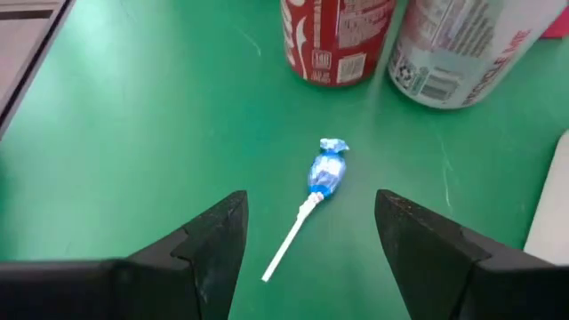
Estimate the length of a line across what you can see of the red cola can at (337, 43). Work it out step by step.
Physical size: about 6.1 cm
Edges: (284, 43), (385, 43)
Size in the image = 385 - 284 = 101 px
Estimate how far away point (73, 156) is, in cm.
19.5
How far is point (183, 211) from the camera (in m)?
0.171
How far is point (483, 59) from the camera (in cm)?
13.9
